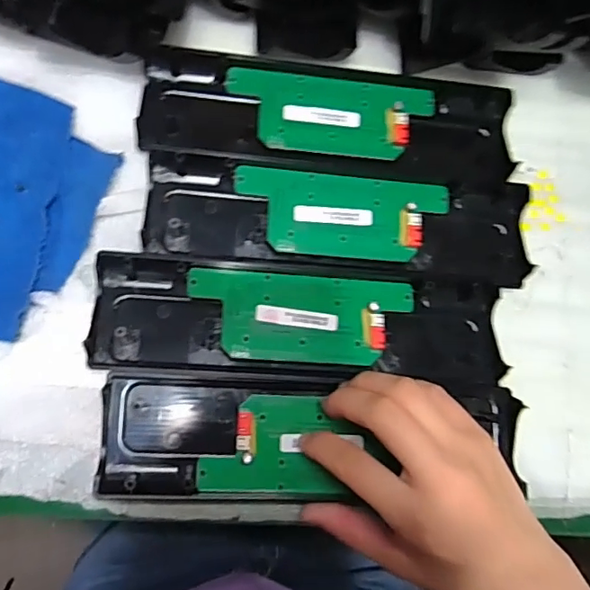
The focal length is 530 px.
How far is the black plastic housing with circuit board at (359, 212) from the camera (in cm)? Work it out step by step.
Opposite edges: (145, 207), (524, 242)
Real size: about 24.2 cm
Apparent size = sqrt((524 - 145)^2 + (242 - 207)^2) = 381 px
Depth = focal length * real size / apparent size = 530 * 24.2 / 381 = 33.7 cm
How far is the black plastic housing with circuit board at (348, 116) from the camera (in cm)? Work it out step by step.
Opposite edges: (142, 97), (505, 141)
Real size: about 24.6 cm
Apparent size = sqrt((505 - 142)^2 + (141 - 97)^2) = 366 px
Depth = focal length * real size / apparent size = 530 * 24.6 / 366 = 35.6 cm
